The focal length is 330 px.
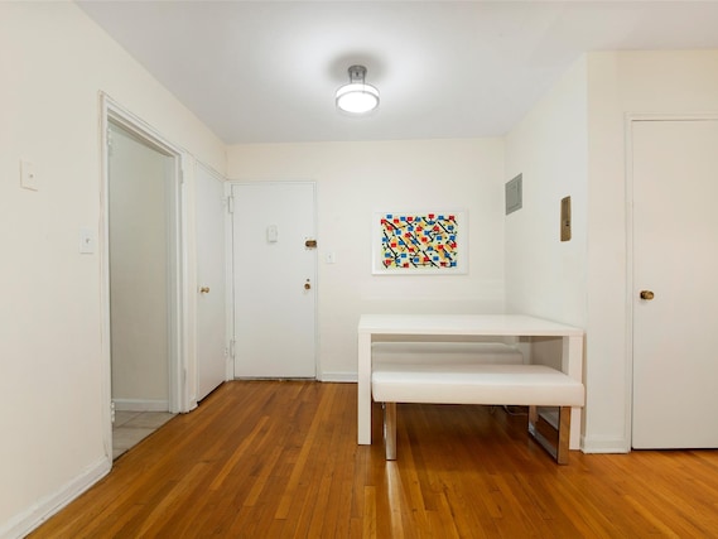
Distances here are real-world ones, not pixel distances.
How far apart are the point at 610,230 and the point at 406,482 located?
1.80 metres

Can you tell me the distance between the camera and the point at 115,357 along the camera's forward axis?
257 centimetres

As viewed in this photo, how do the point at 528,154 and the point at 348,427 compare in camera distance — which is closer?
the point at 348,427

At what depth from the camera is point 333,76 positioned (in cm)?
214

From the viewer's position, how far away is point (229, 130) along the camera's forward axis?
295 centimetres

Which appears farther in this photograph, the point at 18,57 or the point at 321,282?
the point at 321,282

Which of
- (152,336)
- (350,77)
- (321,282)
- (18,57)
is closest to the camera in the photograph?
(18,57)

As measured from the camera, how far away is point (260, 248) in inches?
129

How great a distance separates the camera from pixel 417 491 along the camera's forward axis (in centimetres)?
160

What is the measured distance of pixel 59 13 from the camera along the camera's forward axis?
1.46m

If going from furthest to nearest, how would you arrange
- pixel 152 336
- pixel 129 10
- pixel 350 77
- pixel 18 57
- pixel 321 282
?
pixel 321 282 > pixel 152 336 > pixel 350 77 > pixel 129 10 > pixel 18 57

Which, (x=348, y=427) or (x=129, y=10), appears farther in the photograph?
(x=348, y=427)

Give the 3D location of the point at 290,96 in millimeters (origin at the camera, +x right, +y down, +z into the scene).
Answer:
(-493, -1241, 2383)

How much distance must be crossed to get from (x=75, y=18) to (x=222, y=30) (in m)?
0.66

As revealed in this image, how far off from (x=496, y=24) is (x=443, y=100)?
774 millimetres

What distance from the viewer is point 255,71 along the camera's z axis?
207 centimetres

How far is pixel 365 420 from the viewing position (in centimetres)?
205

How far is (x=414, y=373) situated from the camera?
200cm

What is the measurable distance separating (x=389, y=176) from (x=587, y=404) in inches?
93.0

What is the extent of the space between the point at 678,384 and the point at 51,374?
3251 millimetres

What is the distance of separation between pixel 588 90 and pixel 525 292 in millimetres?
1468

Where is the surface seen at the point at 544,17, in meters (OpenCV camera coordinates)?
(0.91, -1.25, 1.67)

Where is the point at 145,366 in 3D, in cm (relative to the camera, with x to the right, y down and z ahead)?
(-165, 75, 252)
